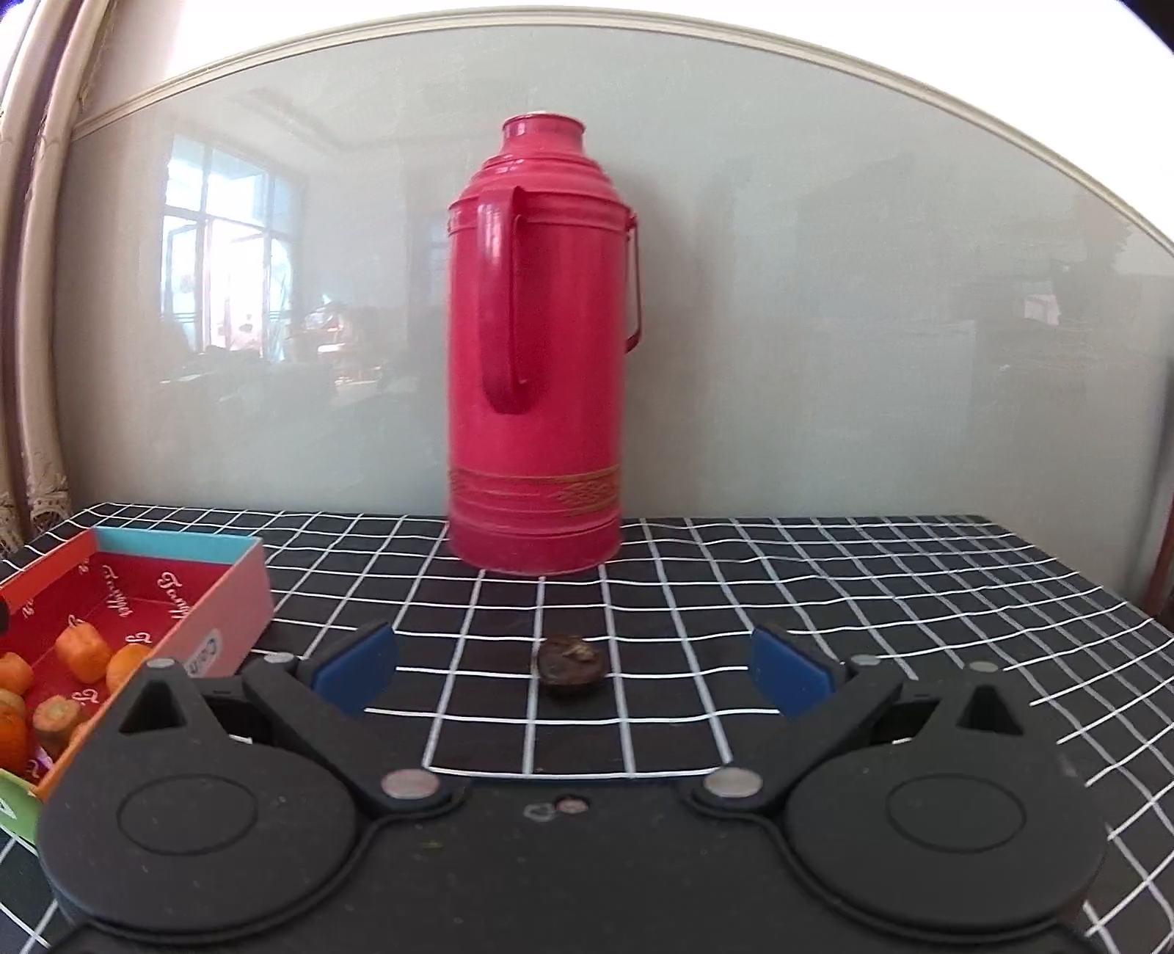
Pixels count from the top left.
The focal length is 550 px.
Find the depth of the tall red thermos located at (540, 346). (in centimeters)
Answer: Approximately 36 cm
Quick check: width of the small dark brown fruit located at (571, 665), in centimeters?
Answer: Approximately 4 cm
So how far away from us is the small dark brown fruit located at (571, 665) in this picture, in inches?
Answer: Approximately 11 in
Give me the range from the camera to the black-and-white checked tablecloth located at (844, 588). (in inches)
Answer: Approximately 15 in
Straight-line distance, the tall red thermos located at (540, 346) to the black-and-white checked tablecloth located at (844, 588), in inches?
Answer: Approximately 12 in
